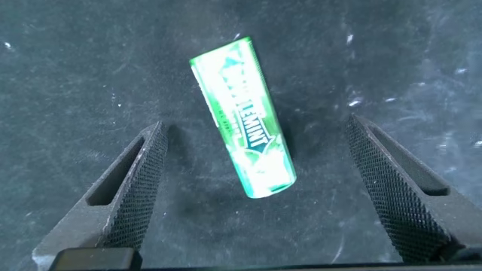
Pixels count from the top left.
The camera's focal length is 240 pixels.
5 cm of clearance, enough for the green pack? Yep.
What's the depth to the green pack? 11.0 cm.
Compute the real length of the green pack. 8.1 cm.
